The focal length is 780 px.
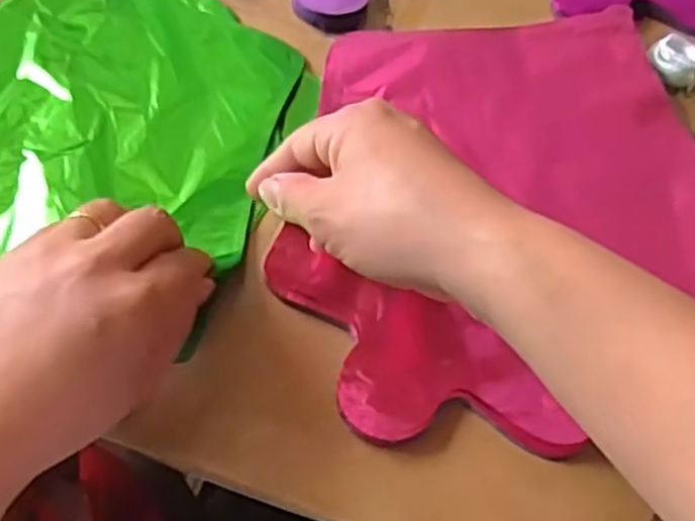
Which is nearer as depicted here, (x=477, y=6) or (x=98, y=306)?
(x=98, y=306)

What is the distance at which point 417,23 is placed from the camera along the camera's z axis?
0.460 meters

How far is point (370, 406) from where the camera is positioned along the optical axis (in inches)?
13.07

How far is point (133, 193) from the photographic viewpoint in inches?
15.14

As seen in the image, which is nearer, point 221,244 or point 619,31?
point 221,244

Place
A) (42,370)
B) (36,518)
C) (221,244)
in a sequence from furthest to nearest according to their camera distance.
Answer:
(36,518) > (221,244) > (42,370)

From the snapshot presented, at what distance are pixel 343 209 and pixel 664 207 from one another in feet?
0.622

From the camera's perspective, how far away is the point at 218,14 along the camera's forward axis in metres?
0.448

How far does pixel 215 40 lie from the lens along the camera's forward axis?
0.435m

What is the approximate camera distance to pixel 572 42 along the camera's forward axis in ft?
1.426

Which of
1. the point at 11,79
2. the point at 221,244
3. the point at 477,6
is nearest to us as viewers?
the point at 221,244

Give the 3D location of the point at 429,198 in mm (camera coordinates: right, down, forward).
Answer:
(29, -22, 274)

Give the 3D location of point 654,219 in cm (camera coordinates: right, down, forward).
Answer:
(15.2, -2.1, 39.0)

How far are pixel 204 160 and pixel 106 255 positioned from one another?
118mm

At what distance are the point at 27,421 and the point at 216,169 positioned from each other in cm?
16.8

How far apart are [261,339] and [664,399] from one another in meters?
0.178

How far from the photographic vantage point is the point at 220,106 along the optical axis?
0.412 metres

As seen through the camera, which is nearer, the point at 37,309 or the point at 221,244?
the point at 37,309

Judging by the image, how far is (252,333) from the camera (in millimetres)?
357

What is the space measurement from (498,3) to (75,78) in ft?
0.832

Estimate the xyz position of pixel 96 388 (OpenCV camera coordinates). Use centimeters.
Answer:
(-9.2, 4.6, 28.5)

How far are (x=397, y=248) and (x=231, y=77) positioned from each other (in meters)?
0.189

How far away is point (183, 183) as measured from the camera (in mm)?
390
